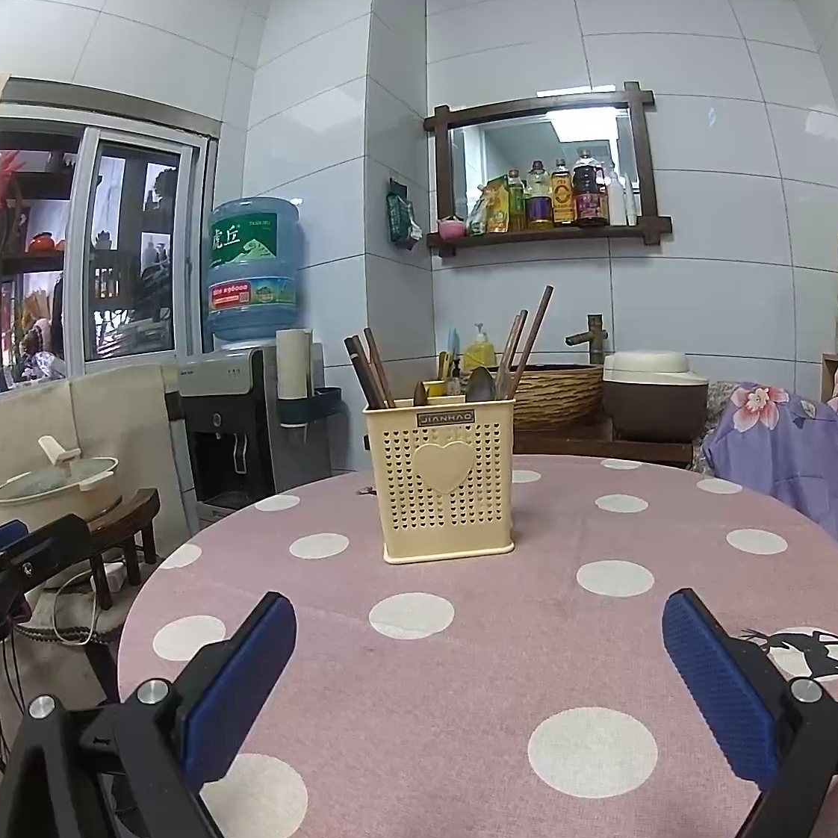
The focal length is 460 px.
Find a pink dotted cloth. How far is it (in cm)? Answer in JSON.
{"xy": [430, 836], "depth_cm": 16.1}
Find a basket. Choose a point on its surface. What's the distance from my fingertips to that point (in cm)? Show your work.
Where the fingertips would meet: at (483, 589), depth ≈ 12.9 cm
Basket: at (442, 458), depth ≈ 42.8 cm
Forward = object depth - fingertip depth = 42.8 - 12.9 = 29.9 cm
Right of the fingertips ≈ -3.5 cm
Down from the fingertips ≈ -4.1 cm
Straight-line distance = sqrt(forward^2 + right^2 + down^2) = sqrt(29.9^2 + (-3.5)^2 + (-4.1)^2) = 30.4 cm
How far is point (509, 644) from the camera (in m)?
0.313
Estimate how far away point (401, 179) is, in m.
1.220
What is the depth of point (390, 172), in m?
1.159
